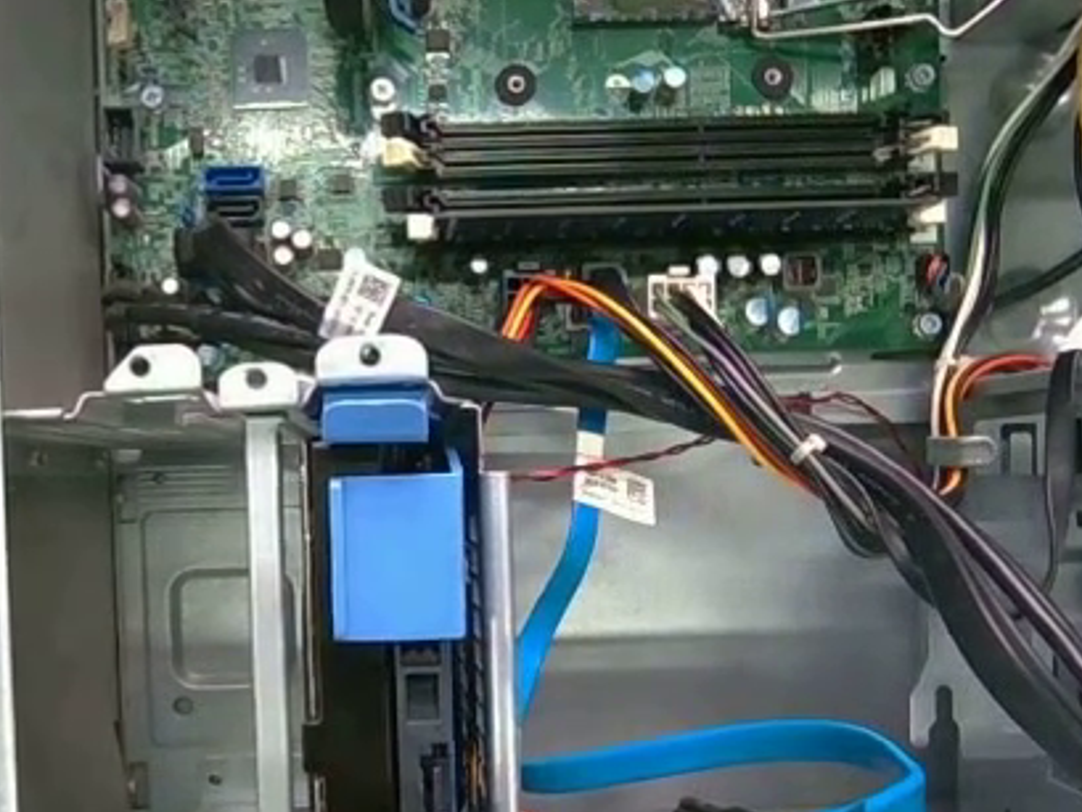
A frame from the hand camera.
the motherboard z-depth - 30.6 cm
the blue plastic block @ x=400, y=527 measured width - 2.1 cm
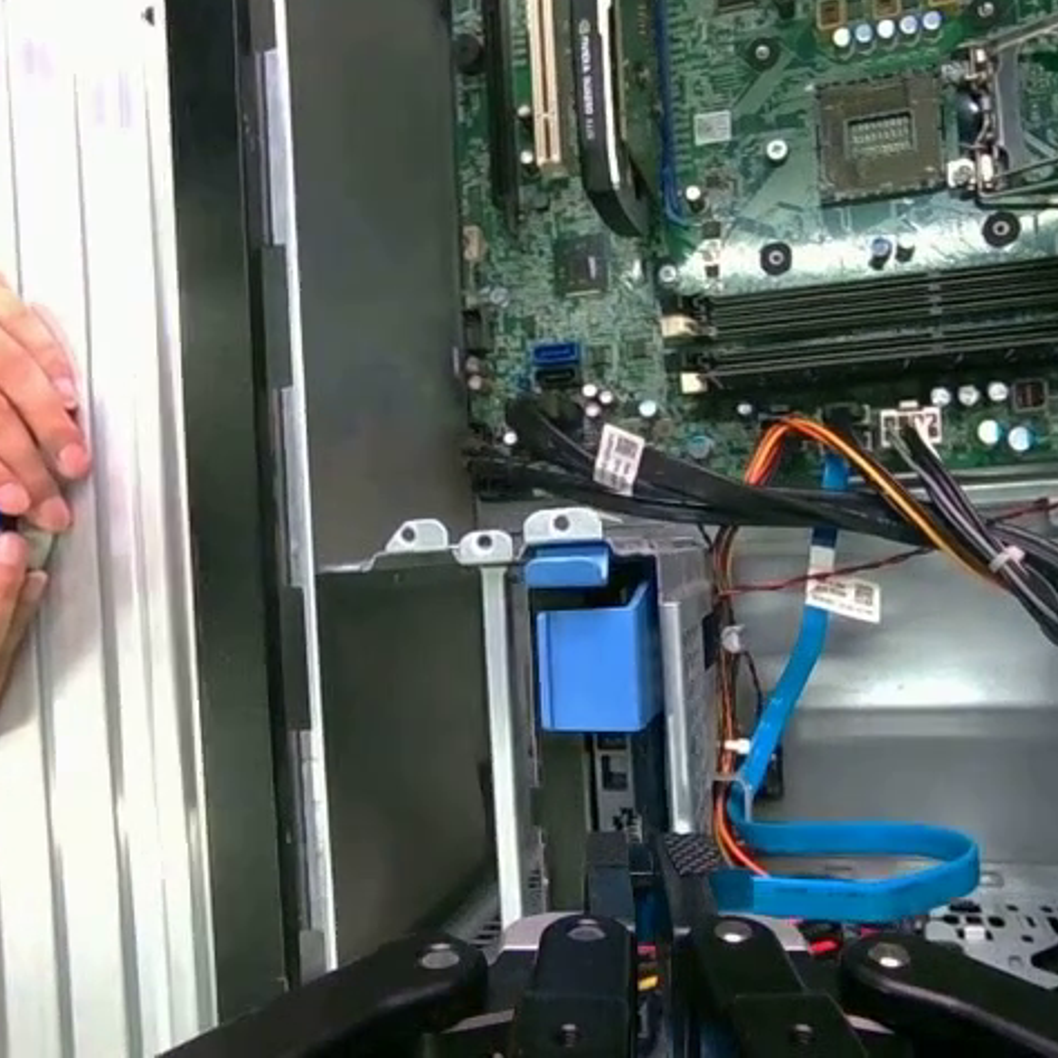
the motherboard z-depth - 31.3 cm
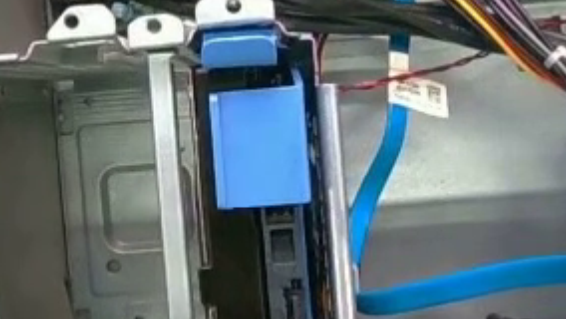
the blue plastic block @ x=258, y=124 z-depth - 17.6 cm
